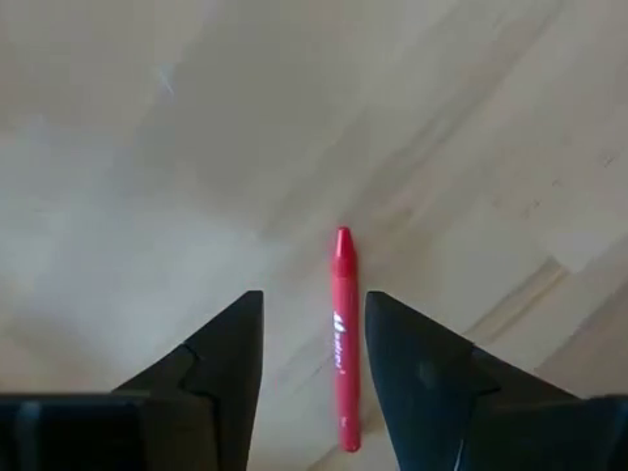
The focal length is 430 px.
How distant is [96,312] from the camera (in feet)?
0.44

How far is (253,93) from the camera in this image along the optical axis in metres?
0.11

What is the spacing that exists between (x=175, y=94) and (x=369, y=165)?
0.186 ft

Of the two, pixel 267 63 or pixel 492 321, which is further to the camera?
pixel 492 321

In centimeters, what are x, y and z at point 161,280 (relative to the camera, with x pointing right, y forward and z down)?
(-4.9, 13.2, 1.4)

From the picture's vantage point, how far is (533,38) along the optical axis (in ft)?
0.37

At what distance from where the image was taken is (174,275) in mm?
132

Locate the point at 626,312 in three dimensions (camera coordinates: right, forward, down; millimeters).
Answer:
(104, 149, 26)

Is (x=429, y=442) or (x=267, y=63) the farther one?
(x=267, y=63)

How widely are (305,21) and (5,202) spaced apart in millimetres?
100

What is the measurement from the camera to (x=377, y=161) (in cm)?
12.2

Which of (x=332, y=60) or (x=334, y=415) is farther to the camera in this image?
(x=334, y=415)

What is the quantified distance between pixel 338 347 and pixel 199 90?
0.09 m

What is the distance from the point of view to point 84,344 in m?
0.14

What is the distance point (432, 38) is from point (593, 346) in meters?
0.12

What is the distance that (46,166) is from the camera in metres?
0.12

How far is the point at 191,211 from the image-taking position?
12.4 centimetres

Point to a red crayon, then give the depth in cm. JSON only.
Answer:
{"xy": [344, 332], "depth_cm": 14.4}
